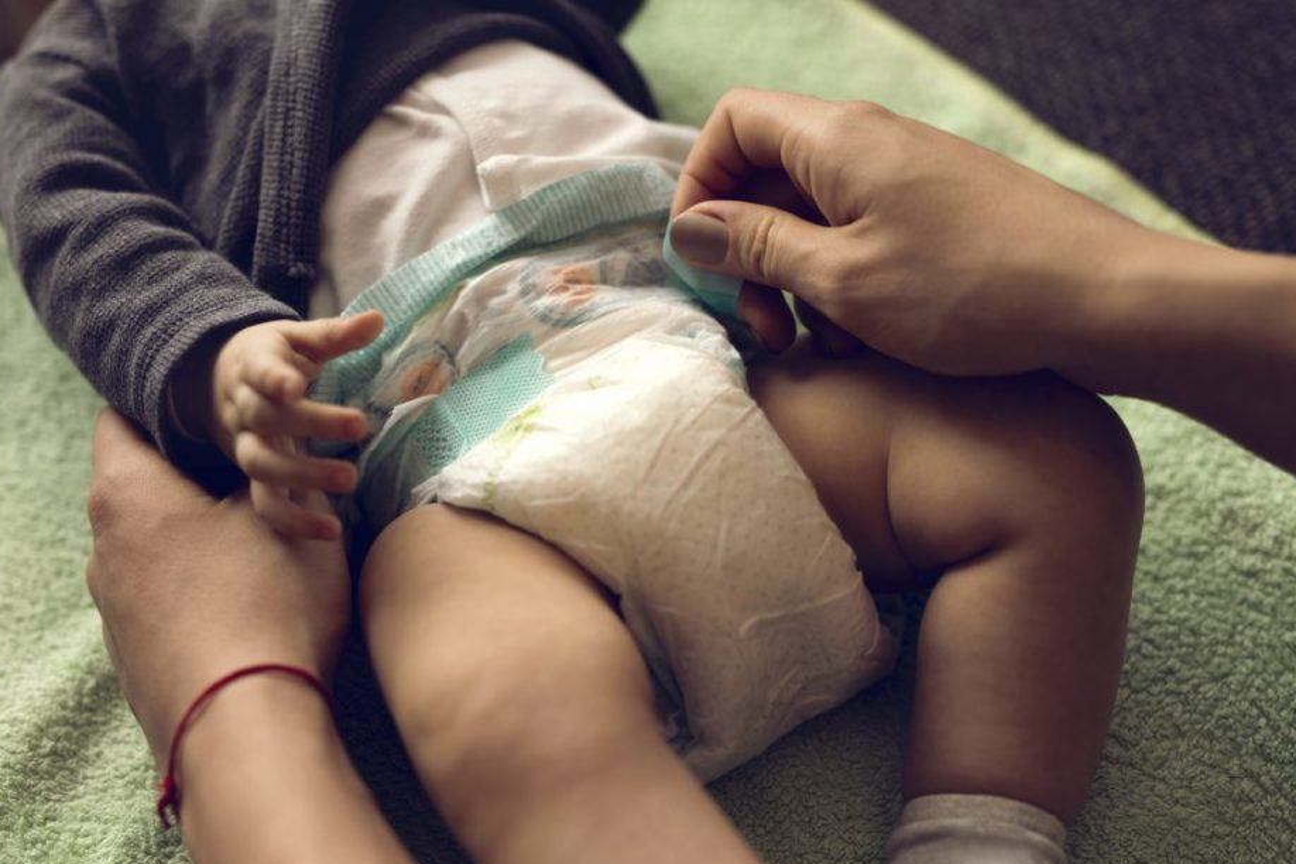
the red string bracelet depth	58.4 centimeters
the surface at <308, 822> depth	55.2 centimeters
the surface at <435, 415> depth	63.7 centimeters
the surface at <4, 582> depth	68.8 centimeters
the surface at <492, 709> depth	54.4 centimeters
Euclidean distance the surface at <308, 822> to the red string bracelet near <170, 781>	5.8 centimeters
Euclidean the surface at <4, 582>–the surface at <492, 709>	23.7 centimeters
